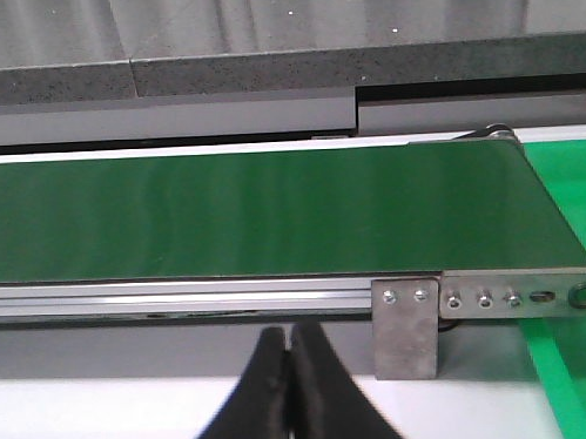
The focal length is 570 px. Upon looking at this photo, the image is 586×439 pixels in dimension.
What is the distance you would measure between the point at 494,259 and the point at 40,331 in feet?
0.96

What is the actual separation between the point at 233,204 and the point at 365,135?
268 mm

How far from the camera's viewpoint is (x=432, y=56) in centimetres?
52.7

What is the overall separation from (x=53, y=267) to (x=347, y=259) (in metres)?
0.16

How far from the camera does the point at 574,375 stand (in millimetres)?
303

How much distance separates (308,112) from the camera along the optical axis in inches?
22.83

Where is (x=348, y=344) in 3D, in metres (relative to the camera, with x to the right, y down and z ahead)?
(0.033, 0.075, 0.345)

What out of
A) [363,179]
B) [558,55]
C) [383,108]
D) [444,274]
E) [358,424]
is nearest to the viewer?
[358,424]

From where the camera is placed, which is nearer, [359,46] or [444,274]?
[444,274]

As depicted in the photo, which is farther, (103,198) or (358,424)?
(103,198)

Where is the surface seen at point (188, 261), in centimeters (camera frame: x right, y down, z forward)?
(-5.7, 2.3, 31.3)

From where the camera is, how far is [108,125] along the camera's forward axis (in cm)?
60.0

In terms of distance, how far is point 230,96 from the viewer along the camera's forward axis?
57.6 centimetres

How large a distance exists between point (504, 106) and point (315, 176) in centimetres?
27.5

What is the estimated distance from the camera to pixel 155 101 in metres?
0.58

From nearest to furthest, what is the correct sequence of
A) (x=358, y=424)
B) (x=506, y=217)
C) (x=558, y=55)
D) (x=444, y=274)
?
(x=358, y=424)
(x=444, y=274)
(x=506, y=217)
(x=558, y=55)

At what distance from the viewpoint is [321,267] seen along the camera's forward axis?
296 millimetres

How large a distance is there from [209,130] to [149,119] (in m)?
0.06

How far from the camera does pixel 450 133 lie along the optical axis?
571 millimetres

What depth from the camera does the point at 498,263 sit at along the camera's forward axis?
28.3 cm

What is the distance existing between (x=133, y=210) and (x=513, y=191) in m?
0.23

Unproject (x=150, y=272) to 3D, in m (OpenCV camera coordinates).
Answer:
(-0.076, 0.028, 0.307)

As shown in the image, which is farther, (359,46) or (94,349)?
(359,46)
